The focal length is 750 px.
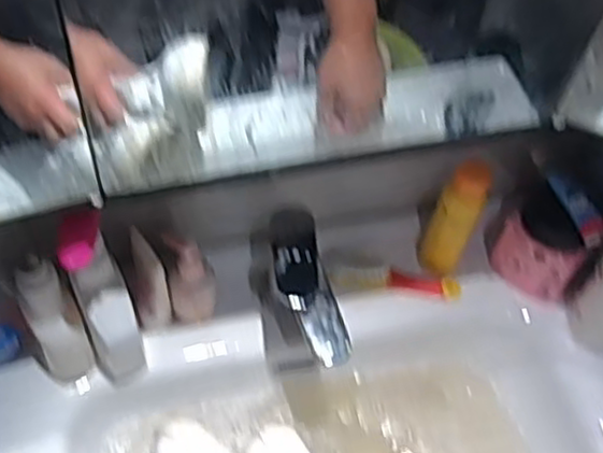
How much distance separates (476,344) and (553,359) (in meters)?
0.082

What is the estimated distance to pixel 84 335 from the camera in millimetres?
794

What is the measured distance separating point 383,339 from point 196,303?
237 mm

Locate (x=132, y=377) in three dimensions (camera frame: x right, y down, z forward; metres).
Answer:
(-0.197, 0.174, 0.851)

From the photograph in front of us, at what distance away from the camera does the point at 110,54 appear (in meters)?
0.889

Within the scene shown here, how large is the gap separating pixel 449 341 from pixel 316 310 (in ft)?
0.816

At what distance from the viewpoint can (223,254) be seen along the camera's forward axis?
0.892m

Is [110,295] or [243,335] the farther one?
[243,335]

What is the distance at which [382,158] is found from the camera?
889 millimetres

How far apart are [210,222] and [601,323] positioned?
0.439 meters

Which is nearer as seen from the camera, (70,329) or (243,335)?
(70,329)

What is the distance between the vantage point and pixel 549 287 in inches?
35.79

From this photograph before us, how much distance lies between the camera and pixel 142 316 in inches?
32.98

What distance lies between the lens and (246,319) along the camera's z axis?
90.9 cm

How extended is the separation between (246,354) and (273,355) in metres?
0.040

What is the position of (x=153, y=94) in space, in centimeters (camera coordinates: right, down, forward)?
(-16.9, -15.0, 82.6)

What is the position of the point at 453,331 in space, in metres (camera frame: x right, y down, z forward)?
(0.174, 0.124, 0.933)

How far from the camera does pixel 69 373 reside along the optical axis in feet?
2.692

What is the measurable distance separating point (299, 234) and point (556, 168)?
30.2 cm

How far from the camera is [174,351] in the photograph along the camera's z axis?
877mm
